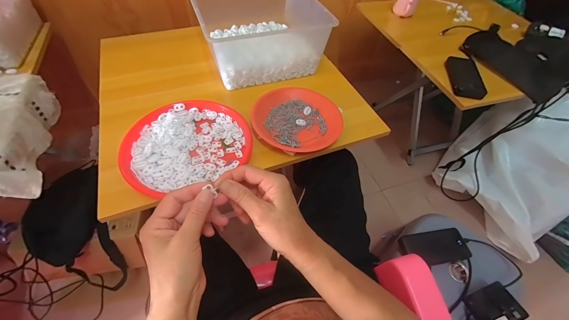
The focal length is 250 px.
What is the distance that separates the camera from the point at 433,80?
69.6 centimetres

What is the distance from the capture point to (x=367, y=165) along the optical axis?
1.098 metres

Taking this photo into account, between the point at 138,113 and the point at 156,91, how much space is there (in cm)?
8.3

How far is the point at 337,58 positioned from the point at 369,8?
412 mm

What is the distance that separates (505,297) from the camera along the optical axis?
19.86 inches

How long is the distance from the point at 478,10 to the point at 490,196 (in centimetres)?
75.5

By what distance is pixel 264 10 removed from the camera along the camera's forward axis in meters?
0.763

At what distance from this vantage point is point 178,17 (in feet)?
2.809

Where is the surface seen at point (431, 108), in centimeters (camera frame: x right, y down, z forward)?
(65.0, -22.7, 110.5)

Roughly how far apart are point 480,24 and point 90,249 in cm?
155.9

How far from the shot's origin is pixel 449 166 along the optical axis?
997mm

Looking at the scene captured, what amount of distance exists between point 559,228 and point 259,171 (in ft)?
3.458

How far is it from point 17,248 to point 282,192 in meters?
0.769

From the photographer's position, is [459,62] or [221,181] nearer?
[221,181]

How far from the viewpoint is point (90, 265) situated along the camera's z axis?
67.3 centimetres

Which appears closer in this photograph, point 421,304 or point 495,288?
point 421,304

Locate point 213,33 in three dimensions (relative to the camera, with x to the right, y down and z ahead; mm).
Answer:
(-197, -351, 694)

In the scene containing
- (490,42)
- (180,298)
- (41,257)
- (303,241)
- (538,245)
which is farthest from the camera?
(538,245)

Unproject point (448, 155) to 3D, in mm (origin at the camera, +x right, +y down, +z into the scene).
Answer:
(698, -21, 1067)

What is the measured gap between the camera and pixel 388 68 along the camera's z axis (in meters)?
1.224

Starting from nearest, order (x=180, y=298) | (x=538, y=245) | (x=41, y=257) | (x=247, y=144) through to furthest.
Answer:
(x=180, y=298)
(x=247, y=144)
(x=41, y=257)
(x=538, y=245)

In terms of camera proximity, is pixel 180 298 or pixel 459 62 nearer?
pixel 180 298

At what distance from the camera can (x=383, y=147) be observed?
1.174m
